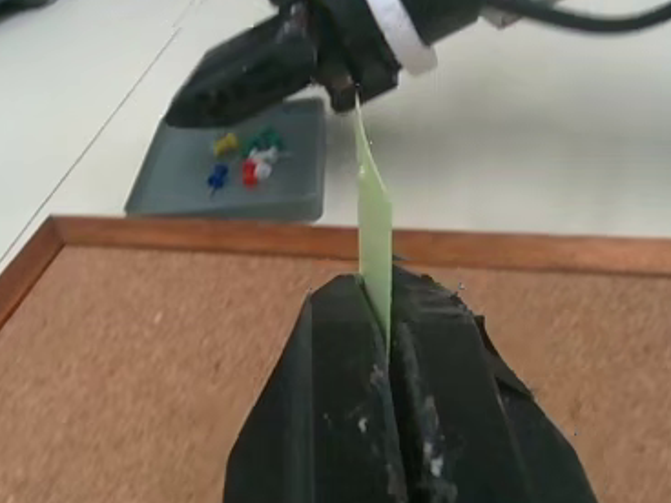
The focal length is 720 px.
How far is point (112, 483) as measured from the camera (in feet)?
0.691

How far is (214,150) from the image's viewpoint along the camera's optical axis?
35.9 cm

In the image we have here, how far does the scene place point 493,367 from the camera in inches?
2.90

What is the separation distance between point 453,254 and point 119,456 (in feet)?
0.432

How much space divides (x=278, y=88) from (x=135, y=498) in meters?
0.158

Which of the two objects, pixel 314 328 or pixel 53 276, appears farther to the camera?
pixel 53 276

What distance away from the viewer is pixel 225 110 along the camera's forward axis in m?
0.291

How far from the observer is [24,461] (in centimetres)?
22.2

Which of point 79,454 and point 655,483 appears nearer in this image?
point 655,483

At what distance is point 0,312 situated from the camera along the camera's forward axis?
278 mm

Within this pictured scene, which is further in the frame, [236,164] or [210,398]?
[236,164]

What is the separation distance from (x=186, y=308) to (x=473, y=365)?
206 millimetres

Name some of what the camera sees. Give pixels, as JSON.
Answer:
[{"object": "note", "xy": [371, 205]}]

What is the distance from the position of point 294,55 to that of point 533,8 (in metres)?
0.086

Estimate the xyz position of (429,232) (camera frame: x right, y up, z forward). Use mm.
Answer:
(34, 7, 264)

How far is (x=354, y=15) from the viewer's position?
263 mm

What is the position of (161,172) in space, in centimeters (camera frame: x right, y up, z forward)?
(-8.6, 3.9, 35.2)

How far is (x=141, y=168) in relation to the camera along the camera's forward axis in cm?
34.8
